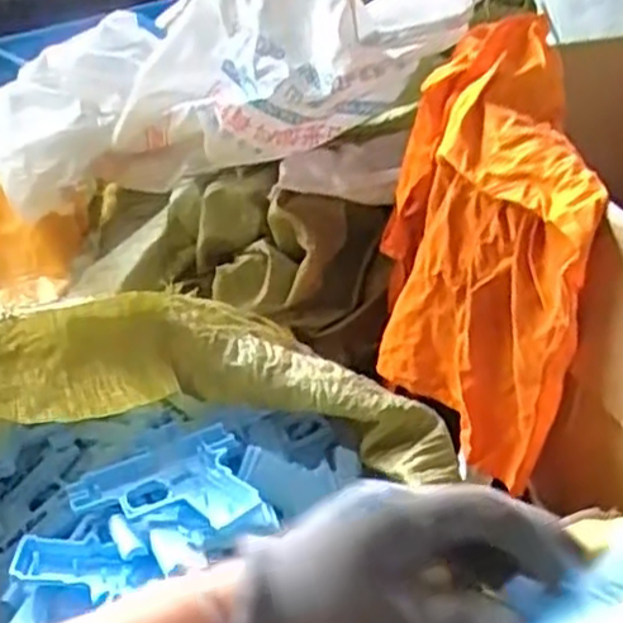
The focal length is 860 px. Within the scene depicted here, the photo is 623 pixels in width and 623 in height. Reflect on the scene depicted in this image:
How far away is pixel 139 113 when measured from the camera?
1.26 metres

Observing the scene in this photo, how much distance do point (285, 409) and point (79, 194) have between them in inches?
31.04

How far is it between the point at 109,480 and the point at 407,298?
1.617ft

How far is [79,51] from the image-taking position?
1.27 m

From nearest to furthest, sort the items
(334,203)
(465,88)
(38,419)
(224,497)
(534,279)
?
(224,497)
(38,419)
(534,279)
(465,88)
(334,203)

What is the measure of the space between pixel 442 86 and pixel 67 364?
21.17 inches

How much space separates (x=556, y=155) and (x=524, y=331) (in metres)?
0.18

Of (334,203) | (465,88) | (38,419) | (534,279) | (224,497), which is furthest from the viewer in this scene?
(334,203)

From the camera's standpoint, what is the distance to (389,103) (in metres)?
1.20

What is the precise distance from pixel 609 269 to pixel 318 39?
0.50 metres

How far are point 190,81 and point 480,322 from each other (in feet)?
1.86

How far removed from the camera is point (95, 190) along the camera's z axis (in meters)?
1.40

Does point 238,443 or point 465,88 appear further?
point 465,88

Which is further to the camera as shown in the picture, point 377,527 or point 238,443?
point 238,443

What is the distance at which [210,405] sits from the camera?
768 mm

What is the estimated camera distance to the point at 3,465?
2.472ft

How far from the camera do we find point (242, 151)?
1.21 metres

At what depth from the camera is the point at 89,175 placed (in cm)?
135.5

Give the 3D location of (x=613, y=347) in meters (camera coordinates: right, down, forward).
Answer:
(0.280, 0.035, 0.835)

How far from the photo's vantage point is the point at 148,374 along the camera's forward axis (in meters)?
0.76

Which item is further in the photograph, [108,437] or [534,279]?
[534,279]

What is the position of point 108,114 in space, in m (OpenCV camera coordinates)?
(-0.314, -0.303, 1.322)

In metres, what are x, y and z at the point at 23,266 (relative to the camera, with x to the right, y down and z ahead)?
(-0.490, -0.077, 1.427)
